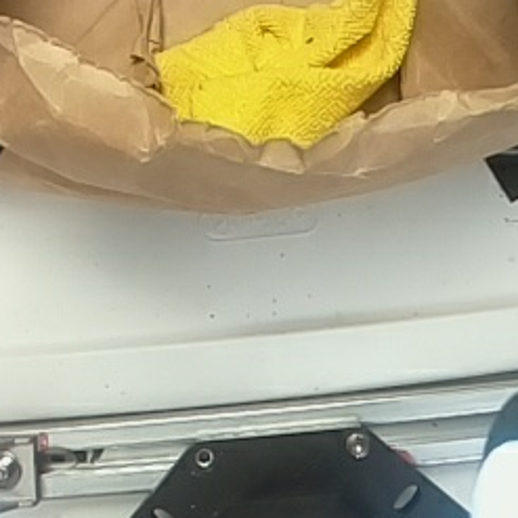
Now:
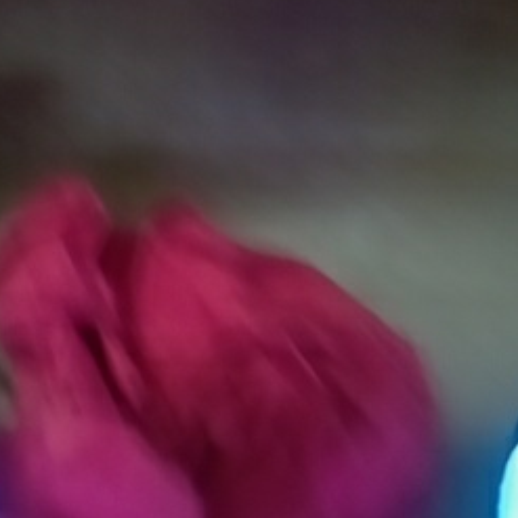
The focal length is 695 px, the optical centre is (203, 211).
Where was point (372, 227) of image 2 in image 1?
out of view
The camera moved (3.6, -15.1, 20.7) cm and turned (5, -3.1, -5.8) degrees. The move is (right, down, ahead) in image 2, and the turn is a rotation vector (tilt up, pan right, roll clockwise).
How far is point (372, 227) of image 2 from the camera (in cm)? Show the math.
In image 1: out of view, so can't triangulate
Depth ≈ 10.1 cm
